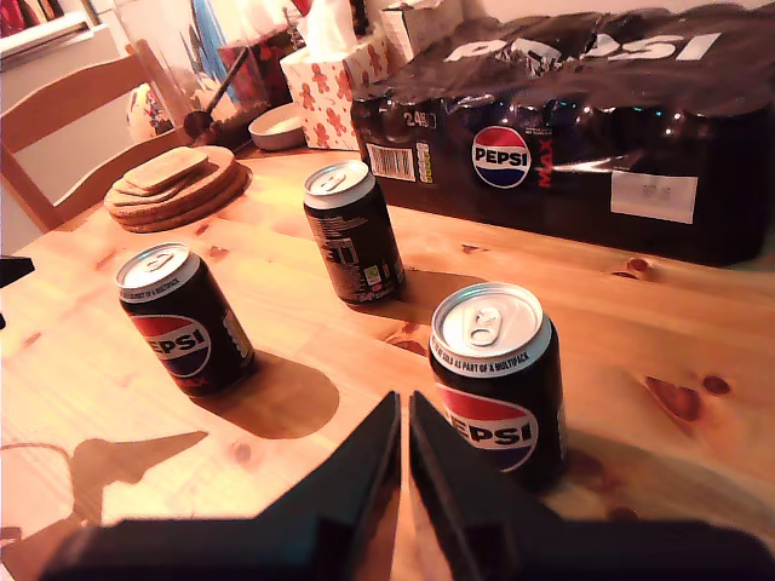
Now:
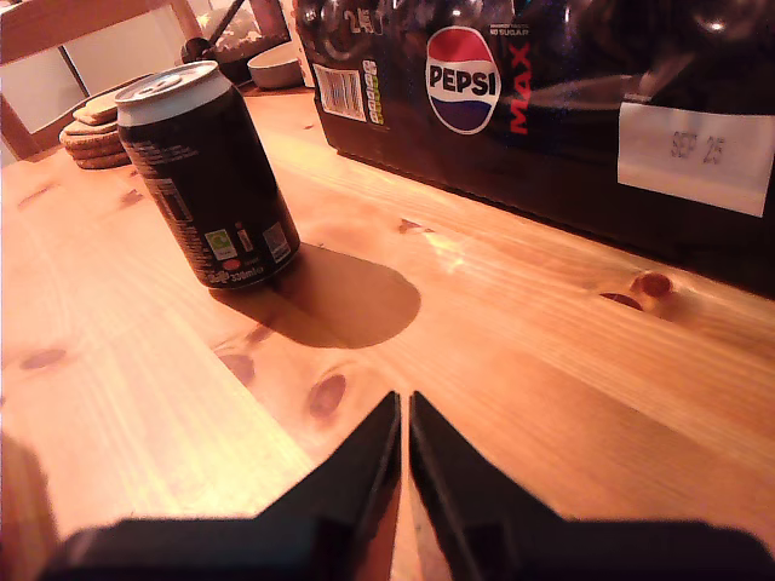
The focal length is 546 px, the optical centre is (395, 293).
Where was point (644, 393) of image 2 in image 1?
[654, 318]
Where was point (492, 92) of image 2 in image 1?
[524, 164]
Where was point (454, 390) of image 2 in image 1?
hidden
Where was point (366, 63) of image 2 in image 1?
[419, 145]
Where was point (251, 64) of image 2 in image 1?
[252, 131]
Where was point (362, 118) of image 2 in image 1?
[412, 179]
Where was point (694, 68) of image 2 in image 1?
[652, 154]
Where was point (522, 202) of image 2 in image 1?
[544, 226]
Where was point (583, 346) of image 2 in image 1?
[614, 301]
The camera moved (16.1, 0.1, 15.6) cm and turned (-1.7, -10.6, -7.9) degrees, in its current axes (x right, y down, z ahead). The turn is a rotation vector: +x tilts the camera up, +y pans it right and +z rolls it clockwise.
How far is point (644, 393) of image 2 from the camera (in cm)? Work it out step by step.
Same point in image 1: (654, 318)
Lens distortion: small
With the camera's turn undone = (654, 318) rotated by (1.7, 10.6, 7.9) degrees = (785, 351)
Disparity in x = 785 − 644 = 141 px
Pixels from centre = 785 − 395 = 390 px
Depth = (focal length × move right − pixels from centre × move ahead) / disparity = (546 × 16.1 − 390 × 15.6) / 141 = (8790.6 − 6084) / 141 = 2706.6 / 141 = 19.2 cm
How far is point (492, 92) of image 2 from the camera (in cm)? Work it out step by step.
Same point in image 1: (524, 164)
Lens distortion: small
With the camera's turn undone = (524, 164) rotated by (1.7, 10.6, 7.9) degrees = (658, 165)
Disparity in x = 658 − 492 = 166 px
Pixels from centre = 658 − 395 = 263 px
Depth = (focal length × move right − pixels from centre × move ahead) / disparity = (546 × 16.1 − 263 × 15.6) / 166 = (8790.6 − 4102.8) / 166 = 4687.8 / 166 = 28.2 cm
